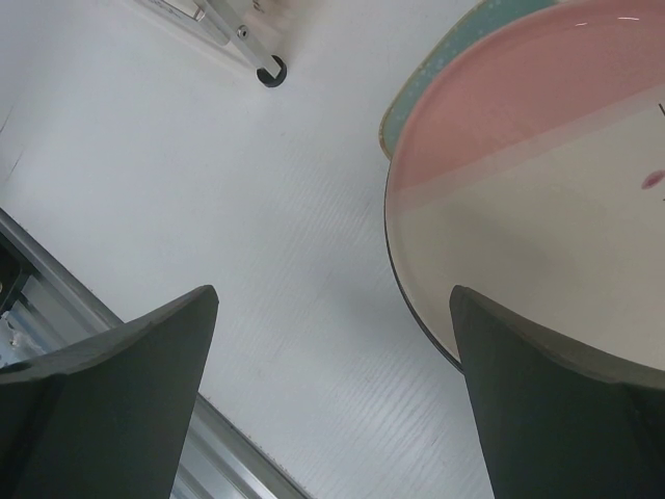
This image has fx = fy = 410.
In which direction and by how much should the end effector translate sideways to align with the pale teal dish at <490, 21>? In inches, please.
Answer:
4 inches right, more or less.
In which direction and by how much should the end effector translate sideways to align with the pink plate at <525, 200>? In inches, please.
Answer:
4 inches right, more or less.
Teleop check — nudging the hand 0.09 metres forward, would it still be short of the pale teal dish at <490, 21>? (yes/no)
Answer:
yes
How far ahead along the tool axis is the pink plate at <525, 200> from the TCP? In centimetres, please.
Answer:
I'd say 7 centimetres.
